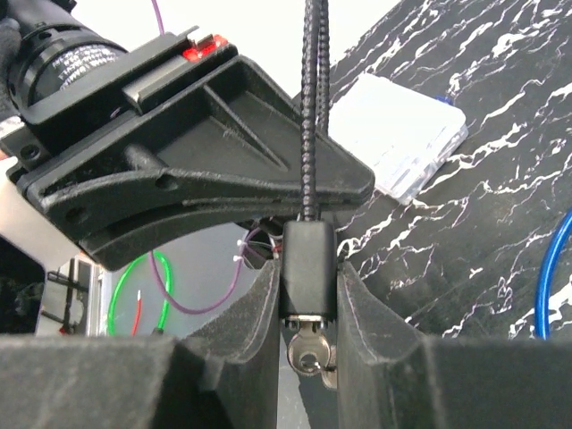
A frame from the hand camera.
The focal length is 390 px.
depth at the silver key at column 309, row 353 ... 12 cm
lens-to-spot at column 466, row 59 distance ... 54 cm
range to the spot at column 37, row 192 ... 13 cm
Euclidean distance the spot at column 466, row 59 to the spot at column 80, row 125 ... 55 cm
the spot at column 354, row 317 camera distance ... 9 cm
measured depth of the spot at column 80, row 125 ... 15 cm
the spot at column 263, row 76 depth estimate ... 17 cm
